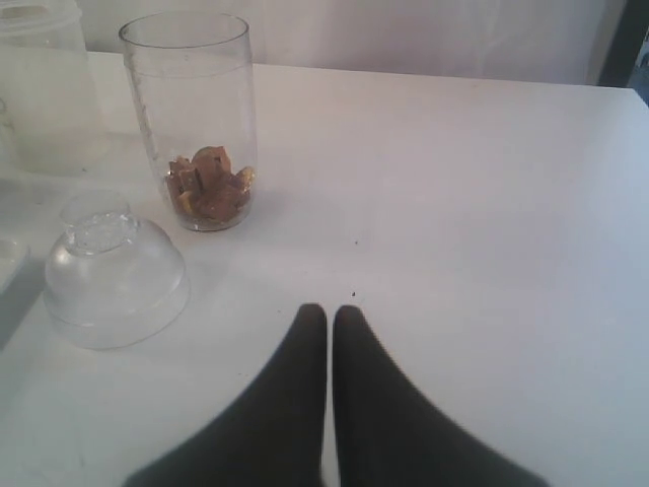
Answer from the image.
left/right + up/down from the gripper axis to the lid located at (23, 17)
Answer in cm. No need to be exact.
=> left by 24; up by 9
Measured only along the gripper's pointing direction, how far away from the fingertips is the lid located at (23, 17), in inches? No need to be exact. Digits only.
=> 14
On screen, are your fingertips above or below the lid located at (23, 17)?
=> below
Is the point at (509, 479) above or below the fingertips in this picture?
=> below
